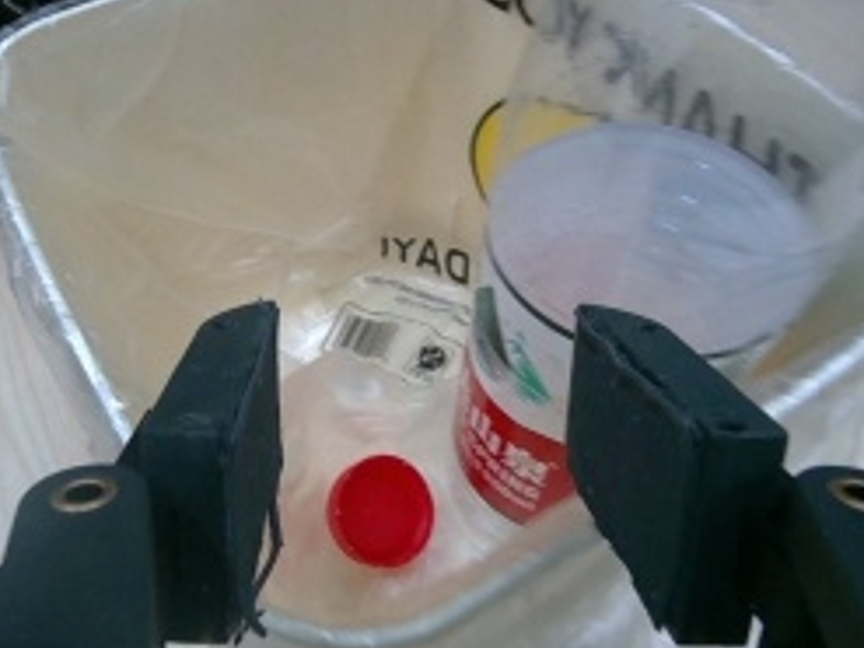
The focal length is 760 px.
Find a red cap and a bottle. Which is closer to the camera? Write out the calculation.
Red cap: at (379, 509), depth ~ 22.9 cm
Bottle: at (687, 155), depth ~ 11.6 cm
Comparison: 11.6 < 22.9
Answer: bottle
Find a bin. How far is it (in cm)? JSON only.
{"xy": [197, 155], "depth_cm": 21.9}
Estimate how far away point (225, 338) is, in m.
0.090
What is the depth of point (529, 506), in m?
0.198
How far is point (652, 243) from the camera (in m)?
0.124
